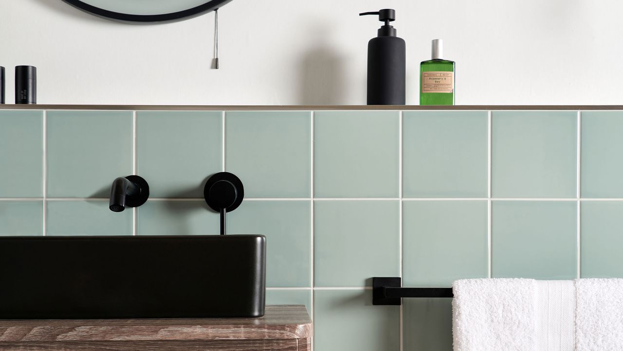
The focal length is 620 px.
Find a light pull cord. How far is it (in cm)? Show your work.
Location: (216, 39)
Opposite edges: (216, 9), (216, 68)
Size in pixels = 68 - 9 = 59 px
Physical size ≈ 11.3 cm
Depth = focal length × physical size / size in pixels = 620 × 11.3 / 59 = 118.7 cm
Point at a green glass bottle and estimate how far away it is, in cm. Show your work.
Location: (436, 78)
Opposite edges: (436, 104), (438, 39)
Size in pixels = √((438 - 436)² + (104 - 39)²) = 65 px
Physical size ≈ 11.8 cm
Depth = focal length × physical size / size in pixels = 620 × 11.8 / 65 = 112.6 cm
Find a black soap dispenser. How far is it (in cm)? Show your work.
Location: (385, 64)
Opposite edges: (385, 9), (386, 104)
Size in pixels = √((386 - 385)² + (104 - 9)²) = 95 px
Physical size ≈ 17.0 cm
Depth = focal length × physical size / size in pixels = 620 × 17.0 / 95 = 110.9 cm
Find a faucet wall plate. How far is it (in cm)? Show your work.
Location: (224, 191)
Opposite edges: (203, 193), (244, 190)
Size in pixels = √((244 - 203)² + (193 - 190)²) = 41 px
Physical size ≈ 7.0 cm
Depth = focal length × physical size / size in pixels = 620 × 7.0 / 41 = 105.9 cm
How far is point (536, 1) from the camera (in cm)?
117.1
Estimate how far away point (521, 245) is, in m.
1.127
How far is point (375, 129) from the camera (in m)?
1.128
